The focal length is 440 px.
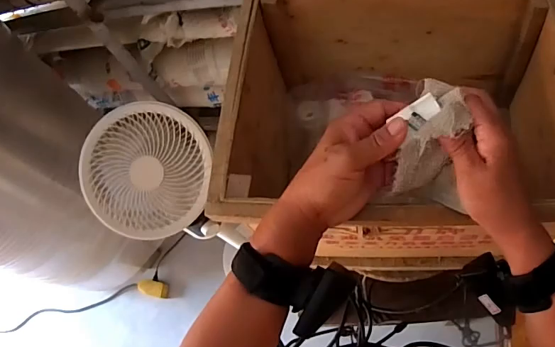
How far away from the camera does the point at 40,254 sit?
101.4 centimetres

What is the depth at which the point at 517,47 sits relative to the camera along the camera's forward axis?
528 mm

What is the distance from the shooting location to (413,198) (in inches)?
15.15

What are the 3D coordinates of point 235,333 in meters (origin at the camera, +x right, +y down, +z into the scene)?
(-0.036, 0.129, 0.339)

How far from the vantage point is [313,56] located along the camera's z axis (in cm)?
64.6

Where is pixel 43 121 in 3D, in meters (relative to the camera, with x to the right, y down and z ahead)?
(-0.544, -0.113, 0.905)

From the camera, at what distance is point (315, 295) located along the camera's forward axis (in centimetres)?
36.1

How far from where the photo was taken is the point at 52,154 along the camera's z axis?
3.070 feet

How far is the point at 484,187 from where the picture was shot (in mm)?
305

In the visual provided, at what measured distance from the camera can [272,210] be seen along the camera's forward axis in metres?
0.358

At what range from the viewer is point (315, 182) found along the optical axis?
34.5 cm

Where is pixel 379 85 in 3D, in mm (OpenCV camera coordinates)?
(148, -128, 617)
